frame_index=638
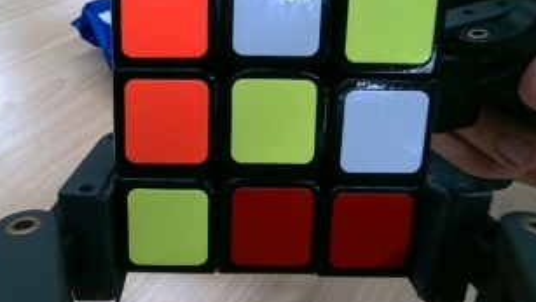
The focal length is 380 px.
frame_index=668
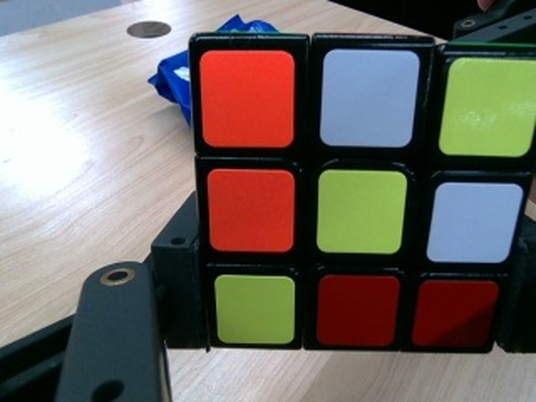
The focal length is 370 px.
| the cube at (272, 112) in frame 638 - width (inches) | 0.6 |
